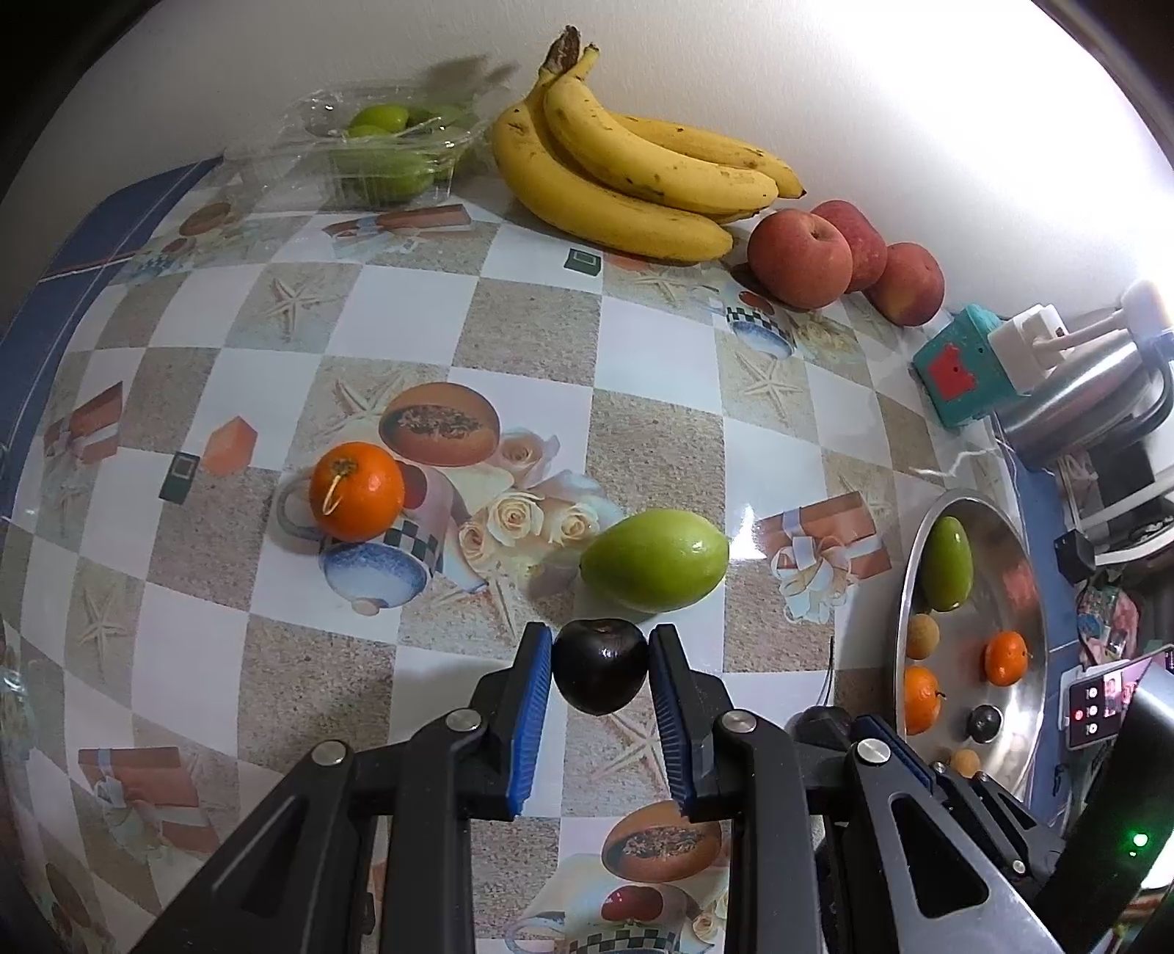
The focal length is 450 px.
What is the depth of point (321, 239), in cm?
19.8
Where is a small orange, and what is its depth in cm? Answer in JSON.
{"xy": [356, 481], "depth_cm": 13.9}
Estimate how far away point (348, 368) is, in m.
0.180
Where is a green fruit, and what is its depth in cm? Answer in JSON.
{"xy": [658, 561], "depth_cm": 15.3}
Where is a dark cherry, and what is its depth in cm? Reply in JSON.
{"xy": [601, 657], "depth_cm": 12.0}
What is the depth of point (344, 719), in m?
0.139
